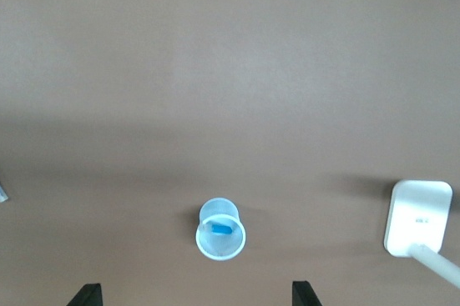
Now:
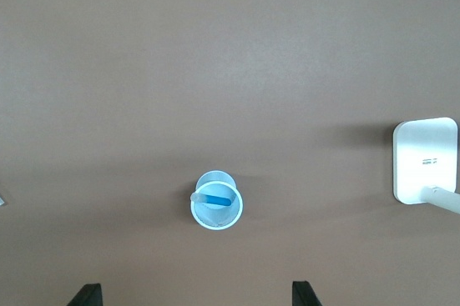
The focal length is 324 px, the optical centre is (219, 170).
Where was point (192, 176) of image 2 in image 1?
[198, 200]
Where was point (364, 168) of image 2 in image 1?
[361, 216]
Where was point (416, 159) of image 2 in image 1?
[410, 216]
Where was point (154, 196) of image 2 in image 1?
[158, 214]
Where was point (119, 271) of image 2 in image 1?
[112, 279]
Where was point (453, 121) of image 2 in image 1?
[449, 186]
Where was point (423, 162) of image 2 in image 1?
[416, 220]
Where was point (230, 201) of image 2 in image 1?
[231, 229]
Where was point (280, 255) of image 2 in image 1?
[269, 285]
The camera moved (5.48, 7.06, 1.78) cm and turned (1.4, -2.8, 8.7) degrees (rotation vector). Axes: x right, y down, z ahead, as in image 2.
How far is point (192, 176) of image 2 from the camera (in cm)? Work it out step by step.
Match in image 1: (198, 200)
Lens distortion: small
Corrected for the turn = (198, 200) rotated by (-1.4, 2.8, -8.7) degrees = (219, 210)
Disparity in y = 210 − 176 = 34 px
Pixels from centre = 210 − 170 = 40 px
Depth = (focal length × move down − pixels from centre × move ahead) ÷ disparity = (324 × 7.06 − 40 × 1.78) ÷ 34 = (2287.44 − 71.2) ÷ 34 = 2216.24 ÷ 34 = 65.2 cm
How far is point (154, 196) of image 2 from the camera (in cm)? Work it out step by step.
Match in image 1: (158, 214)
Lens distortion: small
Corrected for the turn = (158, 214) rotated by (-1.4, 2.8, -8.7) degrees = (182, 229)
Disparity in y = 229 − 196 = 33 px
Pixels from centre = 229 − 170 = 59 px
Depth = (focal length × move down − pixels from centre × move ahead) ÷ disparity = (324 × 7.06 − 59 × 1.78) ÷ 33 = (2287.44 − 105.02) ÷ 33 = 2182.42 ÷ 33 = 66.1 cm
